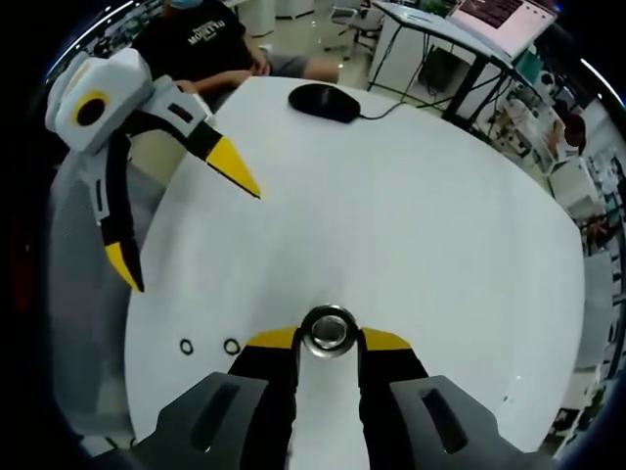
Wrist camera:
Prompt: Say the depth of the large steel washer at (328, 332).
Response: 126 mm

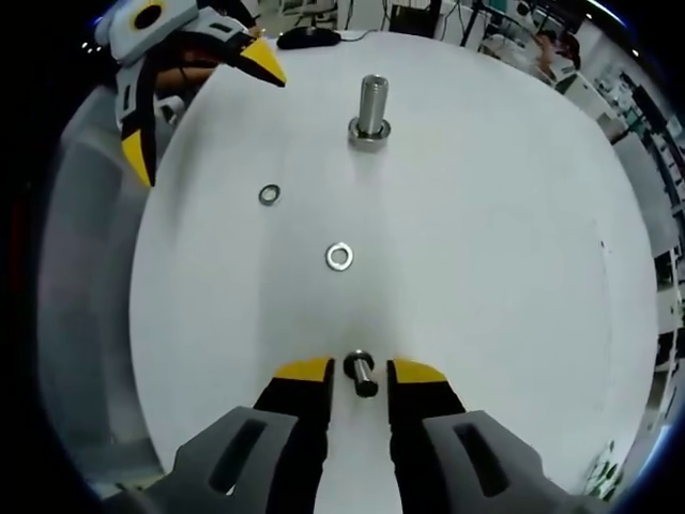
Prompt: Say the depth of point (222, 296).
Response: 146 mm

